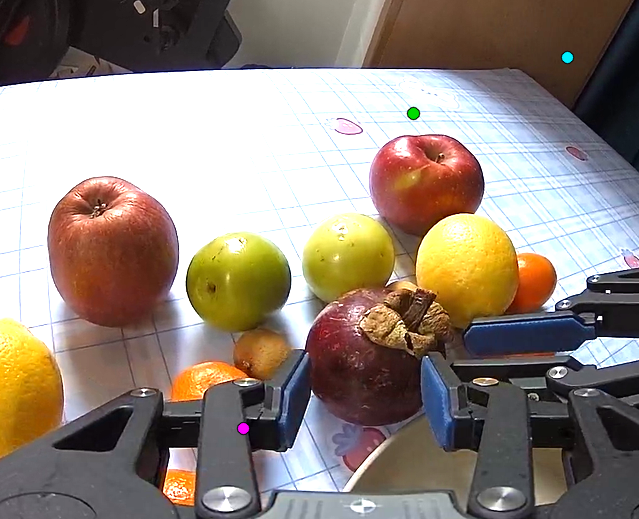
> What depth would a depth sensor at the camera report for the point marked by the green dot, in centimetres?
41.2 cm
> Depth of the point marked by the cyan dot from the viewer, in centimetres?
56.5 cm
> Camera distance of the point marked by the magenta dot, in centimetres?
8.4 cm
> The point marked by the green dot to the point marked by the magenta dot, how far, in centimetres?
38.1 cm
